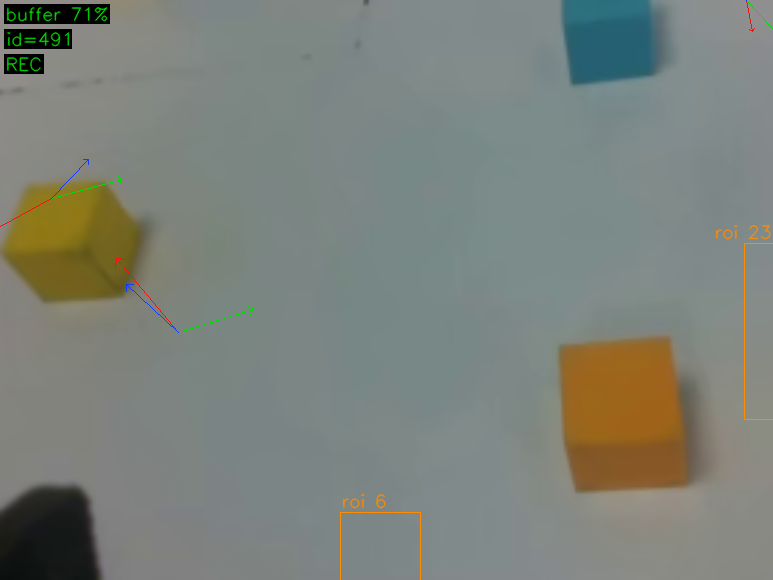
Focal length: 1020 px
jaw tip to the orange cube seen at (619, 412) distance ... 24.3 cm
